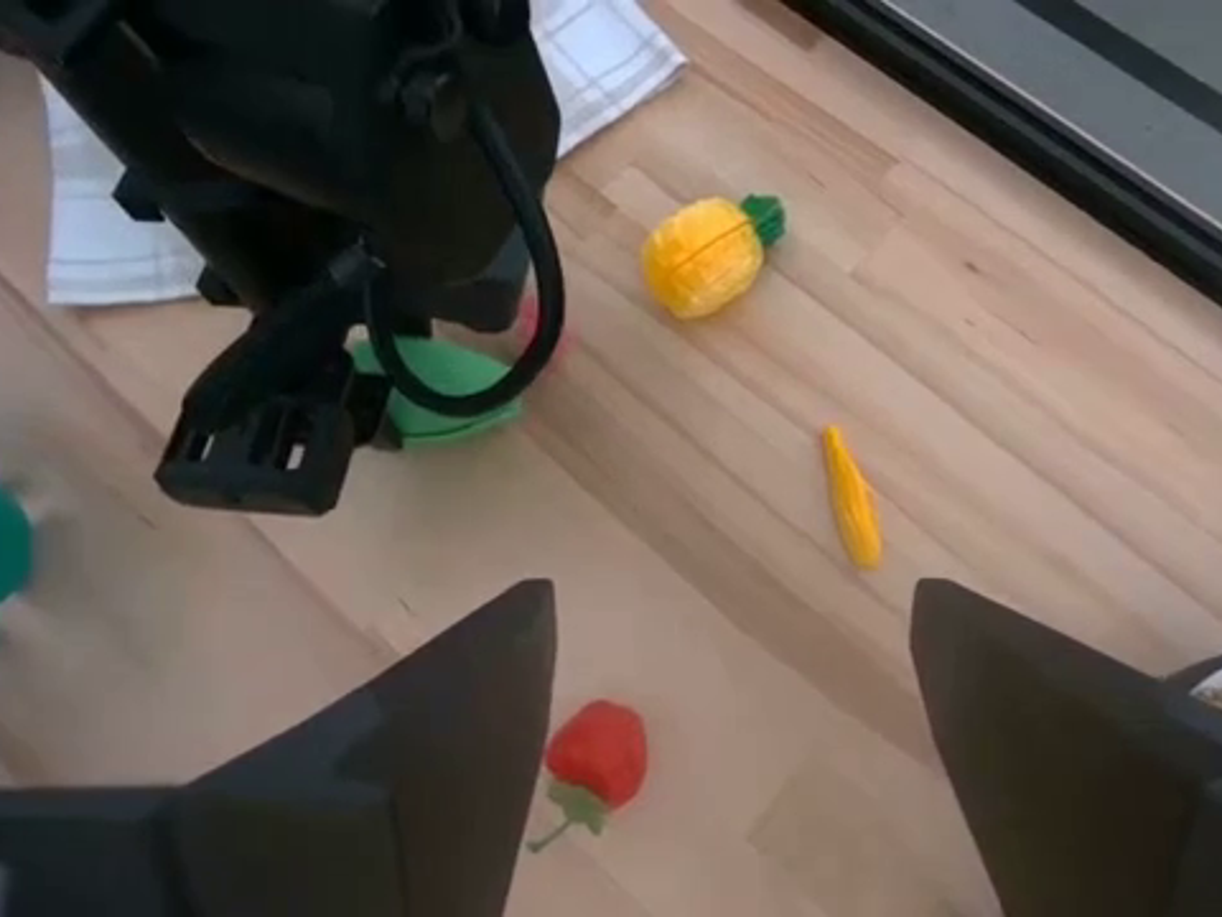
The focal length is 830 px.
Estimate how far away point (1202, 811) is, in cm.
5.7
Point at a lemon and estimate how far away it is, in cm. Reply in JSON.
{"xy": [701, 255], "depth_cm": 36.6}
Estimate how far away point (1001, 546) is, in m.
0.374
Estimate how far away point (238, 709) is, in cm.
35.2
